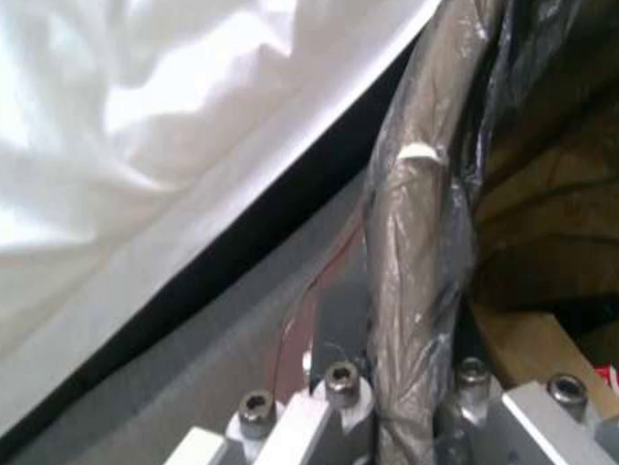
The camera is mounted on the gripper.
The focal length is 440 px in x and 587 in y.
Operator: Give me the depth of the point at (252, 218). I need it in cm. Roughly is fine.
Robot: ~43 cm
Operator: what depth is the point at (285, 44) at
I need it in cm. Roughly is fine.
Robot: ~32 cm
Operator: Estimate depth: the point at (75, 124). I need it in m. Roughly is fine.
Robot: ~0.27 m
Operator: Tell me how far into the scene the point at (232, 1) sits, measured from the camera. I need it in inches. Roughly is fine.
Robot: ~11 in
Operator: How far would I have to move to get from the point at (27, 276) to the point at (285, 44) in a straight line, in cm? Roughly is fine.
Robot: ~20 cm
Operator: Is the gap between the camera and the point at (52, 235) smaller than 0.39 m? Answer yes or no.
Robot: Yes
